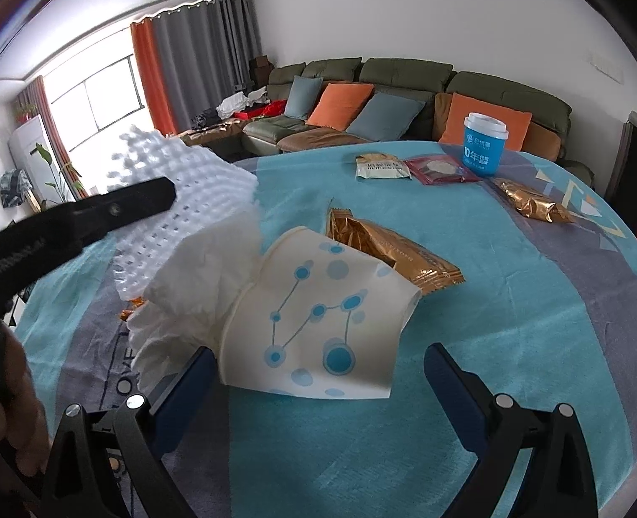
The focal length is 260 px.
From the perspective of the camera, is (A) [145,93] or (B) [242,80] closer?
(A) [145,93]

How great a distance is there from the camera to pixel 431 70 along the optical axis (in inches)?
44.81

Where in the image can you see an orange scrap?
(131, 312)

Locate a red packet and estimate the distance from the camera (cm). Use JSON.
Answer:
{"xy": [440, 170], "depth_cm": 26.8}

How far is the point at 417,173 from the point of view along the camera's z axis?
0.27m

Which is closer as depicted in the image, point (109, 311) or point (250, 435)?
point (250, 435)

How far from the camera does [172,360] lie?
105mm

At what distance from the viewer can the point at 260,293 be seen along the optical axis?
11.8 centimetres

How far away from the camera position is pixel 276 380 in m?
0.10

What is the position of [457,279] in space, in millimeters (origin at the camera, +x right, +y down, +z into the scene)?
(84, 11, 140)

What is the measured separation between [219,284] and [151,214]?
49 mm

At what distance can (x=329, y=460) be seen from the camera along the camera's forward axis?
8.7cm

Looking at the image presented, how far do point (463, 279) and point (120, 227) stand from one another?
0.625 feet

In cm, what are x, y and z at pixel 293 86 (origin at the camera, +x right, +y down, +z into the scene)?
(-22.0, -154.2, 191.0)

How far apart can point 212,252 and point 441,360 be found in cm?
11.8

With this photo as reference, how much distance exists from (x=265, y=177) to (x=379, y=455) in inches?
11.27

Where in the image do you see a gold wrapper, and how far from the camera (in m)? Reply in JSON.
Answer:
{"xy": [383, 247], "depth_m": 0.147}

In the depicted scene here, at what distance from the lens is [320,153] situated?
0.32 m

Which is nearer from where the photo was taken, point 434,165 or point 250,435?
point 250,435

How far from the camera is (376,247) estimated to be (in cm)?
15.0

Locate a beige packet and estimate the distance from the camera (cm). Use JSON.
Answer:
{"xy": [381, 165], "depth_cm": 26.8}

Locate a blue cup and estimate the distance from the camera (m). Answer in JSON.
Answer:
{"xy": [484, 144], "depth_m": 0.239}
